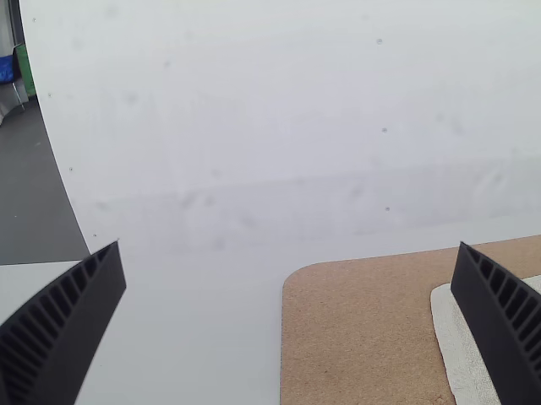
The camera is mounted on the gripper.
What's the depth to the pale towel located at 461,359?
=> 33.9 cm
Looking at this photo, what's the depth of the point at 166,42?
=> 64.5 cm
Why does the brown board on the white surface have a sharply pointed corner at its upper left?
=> The upper-left corner of the brown board is in fact rounded, not sharply pointed.
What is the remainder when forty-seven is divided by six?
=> The remainder is five.
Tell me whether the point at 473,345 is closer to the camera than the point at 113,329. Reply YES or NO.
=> YES
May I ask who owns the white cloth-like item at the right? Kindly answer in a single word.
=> Unknown
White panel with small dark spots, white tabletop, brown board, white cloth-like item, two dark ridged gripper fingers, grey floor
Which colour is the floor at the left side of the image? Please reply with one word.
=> Grey
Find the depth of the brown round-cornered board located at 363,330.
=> 38.6 cm
